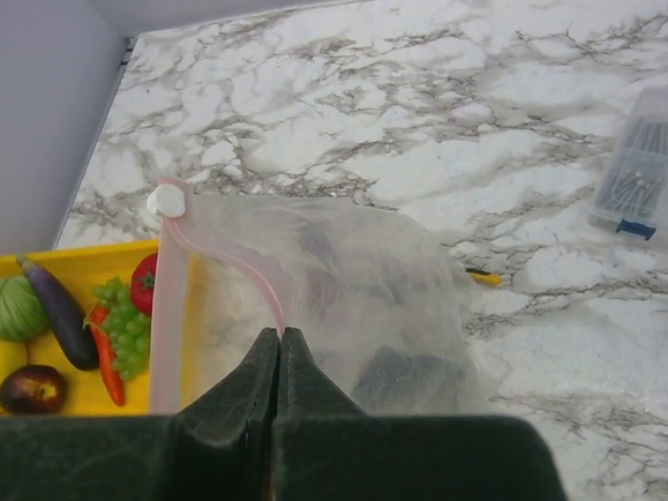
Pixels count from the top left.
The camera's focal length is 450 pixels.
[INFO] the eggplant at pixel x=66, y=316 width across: 4.0 cm
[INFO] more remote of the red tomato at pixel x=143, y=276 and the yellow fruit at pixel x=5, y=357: the yellow fruit
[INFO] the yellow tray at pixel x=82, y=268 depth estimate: 65.4 cm
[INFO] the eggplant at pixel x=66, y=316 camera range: 60.3 cm
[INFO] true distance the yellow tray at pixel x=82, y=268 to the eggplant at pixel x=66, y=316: 8.4 cm
